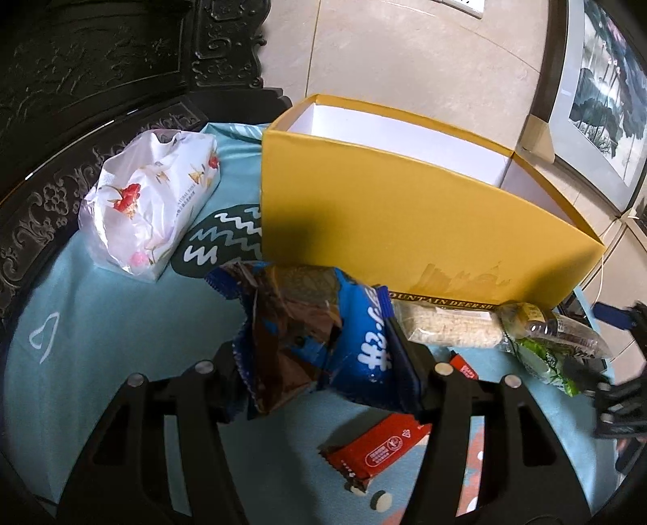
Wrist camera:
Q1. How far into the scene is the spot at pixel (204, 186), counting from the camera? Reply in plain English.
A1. I'd say 0.237 m.

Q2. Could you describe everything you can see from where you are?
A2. I see a chair with dark carved wood and a light blue covering, holding an open yellow box, a blue and brown snack packet, a white plastic bag and several other small packages. Black gripper parts reach in from the bottom and right edges. Behind the chair are beige tiles and part of a framed picture.

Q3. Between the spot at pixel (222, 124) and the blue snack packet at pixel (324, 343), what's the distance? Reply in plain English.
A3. 0.366 m or so.

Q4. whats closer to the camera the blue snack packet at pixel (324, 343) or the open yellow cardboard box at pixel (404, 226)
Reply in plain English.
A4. Looks like the blue snack packet.

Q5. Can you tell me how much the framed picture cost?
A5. No, I can't tell what the framed picture cost just by looking at it.

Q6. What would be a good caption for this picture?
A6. An open yellow box and assorted packets on a blue-covered carved chair.

